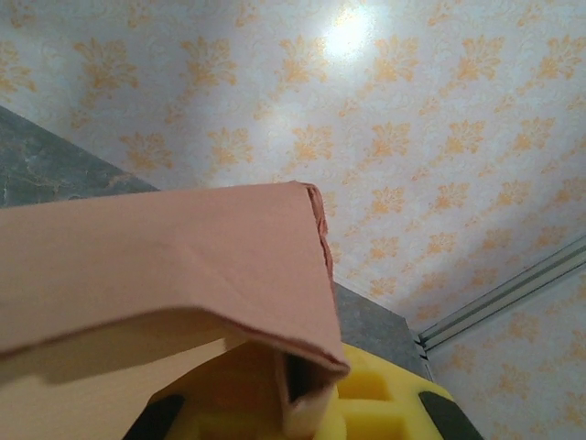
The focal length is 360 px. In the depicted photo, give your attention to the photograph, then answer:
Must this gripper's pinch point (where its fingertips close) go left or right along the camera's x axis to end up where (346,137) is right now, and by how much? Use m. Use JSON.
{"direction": "right", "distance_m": 0.058}

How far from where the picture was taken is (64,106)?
0.355m

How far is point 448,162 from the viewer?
46.5 centimetres

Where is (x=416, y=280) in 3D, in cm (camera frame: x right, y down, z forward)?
(20.7, 10.9, 62.0)

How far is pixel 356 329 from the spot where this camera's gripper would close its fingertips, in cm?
47.5

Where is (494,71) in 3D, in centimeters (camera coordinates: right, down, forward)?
(21.9, -16.0, 39.2)

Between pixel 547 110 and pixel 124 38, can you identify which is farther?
pixel 547 110

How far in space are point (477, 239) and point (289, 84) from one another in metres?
0.398

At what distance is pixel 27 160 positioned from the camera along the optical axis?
1.072ft

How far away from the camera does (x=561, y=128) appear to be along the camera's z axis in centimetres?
45.1

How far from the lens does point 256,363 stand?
75 millimetres

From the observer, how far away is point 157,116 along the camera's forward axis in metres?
0.375

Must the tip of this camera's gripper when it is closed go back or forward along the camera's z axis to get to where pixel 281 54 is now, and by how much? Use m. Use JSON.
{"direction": "forward", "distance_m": 0.259}

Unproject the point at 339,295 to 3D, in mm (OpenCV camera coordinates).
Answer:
(67, 124, 568)

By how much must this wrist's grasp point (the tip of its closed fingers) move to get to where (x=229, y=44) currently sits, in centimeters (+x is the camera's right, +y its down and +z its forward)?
(-6.5, -20.0, 24.6)

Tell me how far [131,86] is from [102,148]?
8.2 centimetres

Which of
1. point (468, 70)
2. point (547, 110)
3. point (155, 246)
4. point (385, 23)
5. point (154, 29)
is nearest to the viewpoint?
point (155, 246)

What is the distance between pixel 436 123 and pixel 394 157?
0.204 ft

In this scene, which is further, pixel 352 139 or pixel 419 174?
pixel 419 174

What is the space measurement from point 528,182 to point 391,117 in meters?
0.248

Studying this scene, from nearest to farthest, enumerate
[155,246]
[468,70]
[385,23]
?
[155,246], [385,23], [468,70]

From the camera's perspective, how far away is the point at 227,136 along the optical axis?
40.0 cm

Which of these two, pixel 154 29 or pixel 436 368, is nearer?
pixel 154 29

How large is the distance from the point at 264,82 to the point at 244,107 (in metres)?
0.034

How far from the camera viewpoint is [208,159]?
41.5cm

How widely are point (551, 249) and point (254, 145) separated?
1.792 ft

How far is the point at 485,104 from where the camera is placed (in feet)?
1.363
